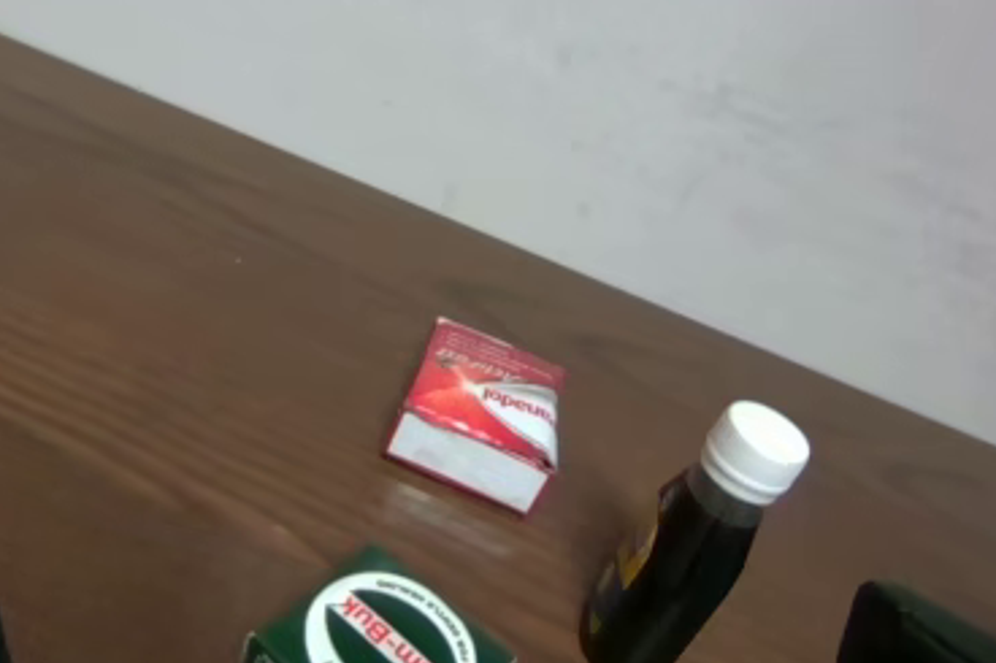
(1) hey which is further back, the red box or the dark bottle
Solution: red box
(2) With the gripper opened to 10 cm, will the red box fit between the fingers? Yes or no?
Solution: yes
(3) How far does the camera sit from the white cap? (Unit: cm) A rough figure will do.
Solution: 28
